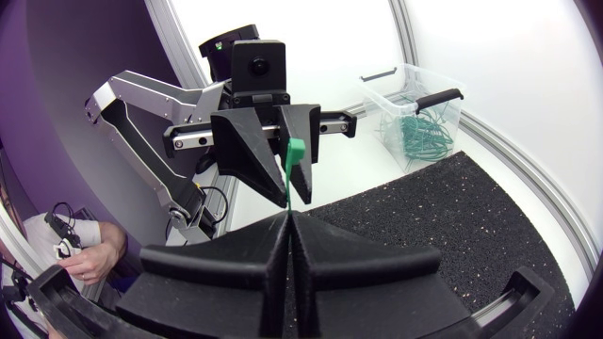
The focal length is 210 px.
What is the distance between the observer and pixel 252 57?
0.160 m

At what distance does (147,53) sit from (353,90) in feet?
4.520

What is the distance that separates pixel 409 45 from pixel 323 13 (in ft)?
1.018

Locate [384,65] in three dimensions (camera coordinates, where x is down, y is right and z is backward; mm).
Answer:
(-329, 324, -654)

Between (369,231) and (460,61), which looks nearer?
(369,231)

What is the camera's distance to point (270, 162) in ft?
0.363

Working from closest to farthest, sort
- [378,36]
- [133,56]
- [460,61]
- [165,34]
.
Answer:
[460,61] → [165,34] → [378,36] → [133,56]

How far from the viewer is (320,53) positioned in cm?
62.8

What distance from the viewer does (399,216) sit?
1.114 feet

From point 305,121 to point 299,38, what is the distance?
578 millimetres

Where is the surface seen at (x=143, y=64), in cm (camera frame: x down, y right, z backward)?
(-64.1, -101.1, -109.0)

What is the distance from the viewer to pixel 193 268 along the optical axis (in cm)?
3.5

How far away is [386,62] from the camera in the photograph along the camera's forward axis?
25.54 inches

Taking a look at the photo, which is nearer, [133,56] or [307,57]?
[307,57]

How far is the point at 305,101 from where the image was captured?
71.2cm

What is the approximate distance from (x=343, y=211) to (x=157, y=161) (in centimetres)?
38.2

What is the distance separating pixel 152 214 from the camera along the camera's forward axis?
3.952ft
